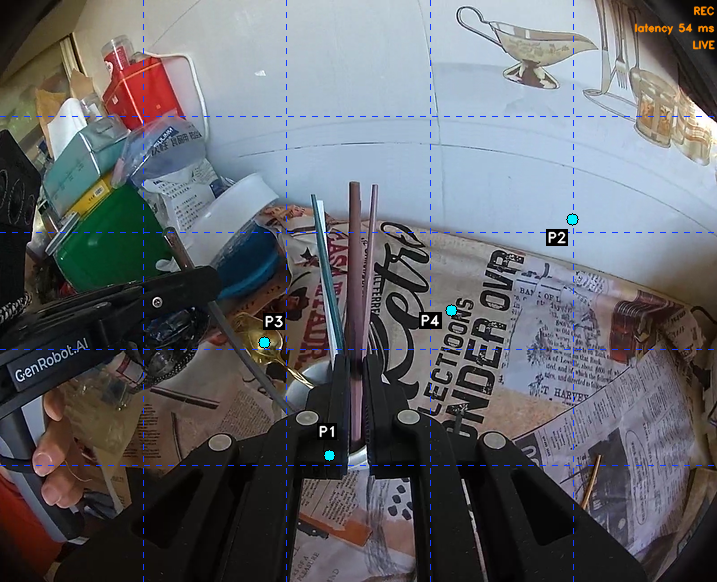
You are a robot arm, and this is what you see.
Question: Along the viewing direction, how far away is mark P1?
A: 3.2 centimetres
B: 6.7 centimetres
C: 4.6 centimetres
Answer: B

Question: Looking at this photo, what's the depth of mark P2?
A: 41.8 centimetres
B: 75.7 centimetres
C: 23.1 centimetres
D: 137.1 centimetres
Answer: C

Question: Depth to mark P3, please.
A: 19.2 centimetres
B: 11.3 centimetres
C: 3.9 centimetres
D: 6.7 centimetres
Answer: A

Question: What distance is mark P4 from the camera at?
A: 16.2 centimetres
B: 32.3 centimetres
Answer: B

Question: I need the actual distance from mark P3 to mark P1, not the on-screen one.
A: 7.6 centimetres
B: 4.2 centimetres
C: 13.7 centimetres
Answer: C

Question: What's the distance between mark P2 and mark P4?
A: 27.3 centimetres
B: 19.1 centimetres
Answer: B

